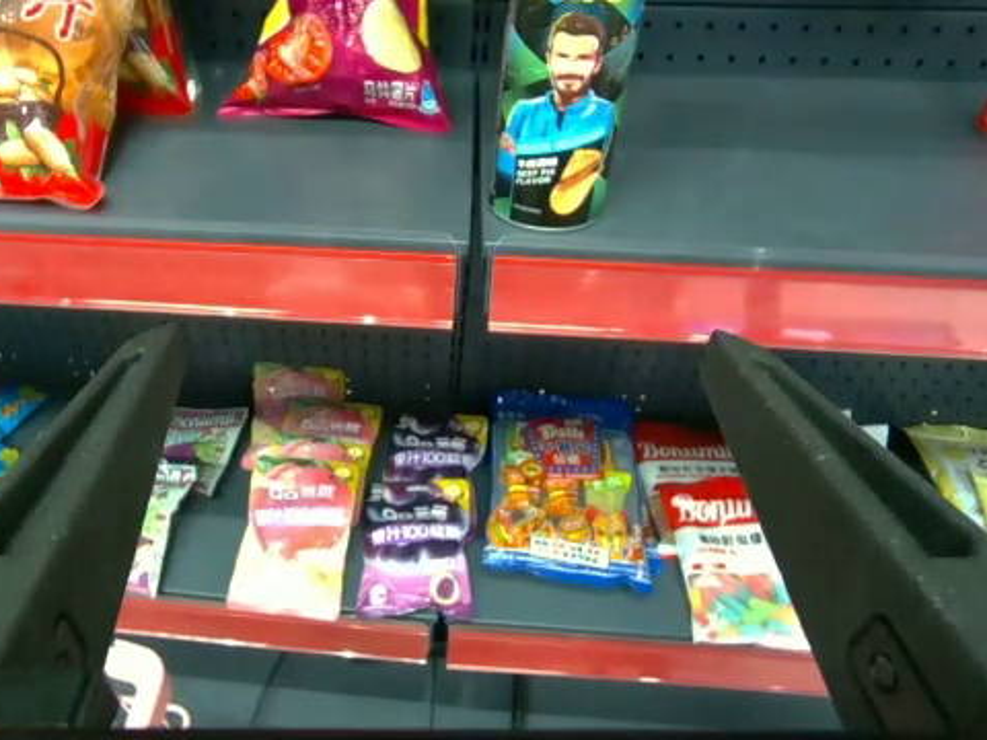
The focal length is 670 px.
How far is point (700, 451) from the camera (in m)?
0.768
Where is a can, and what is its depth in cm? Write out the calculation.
Location: (572, 38)
Edge pixels: (499, 104), (620, 118)
Span in the image = sqrt((620 - 499)^2 + (118 - 104)^2) = 122 px
True span ≈ 6.1 cm
Depth = focal length * true span / span in the image = 670 * 6.1 / 122 = 33.5 cm
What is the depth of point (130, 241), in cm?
37.1
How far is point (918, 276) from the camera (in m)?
0.331
